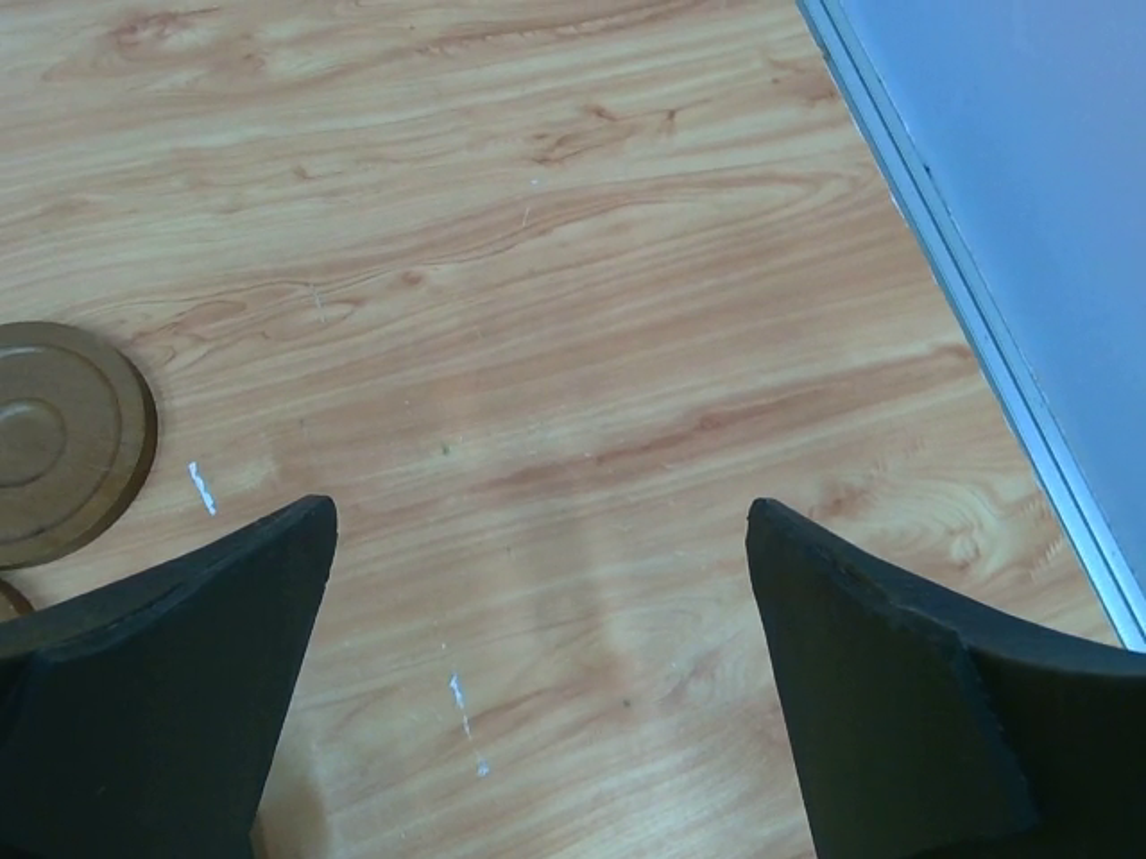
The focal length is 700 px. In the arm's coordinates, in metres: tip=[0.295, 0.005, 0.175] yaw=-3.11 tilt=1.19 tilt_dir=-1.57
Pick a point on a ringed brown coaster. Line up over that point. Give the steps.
Ringed brown coaster: at (77, 407)
Going straight down, the gripper lands at: (524, 587)
Gap right in the picture ~ -0.197 m
Gap up in the picture ~ 0.072 m
Picture right, in the arm's axes = (cos(yaw), sin(yaw)) = (cos(-3.11), sin(-3.11)) = (-1.000, -0.032)
Picture up, in the arm's axes = (-sin(yaw), cos(yaw)) = (0.032, -1.000)
Move = gap right * picture right + gap up * picture up = -0.197 * (-1.000, -0.032) + 0.072 * (0.032, -1.000) = (0.199, -0.066) m
Target = tip + move = (0.295, 0.005) + (0.199, -0.066) = (0.494, -0.061) m
Length of the move = sqrt(0.199**2 + (-0.066)**2) = 0.210 m
Lined up before the move (within 0.02 m)? 0.210 >= 0.02, so no
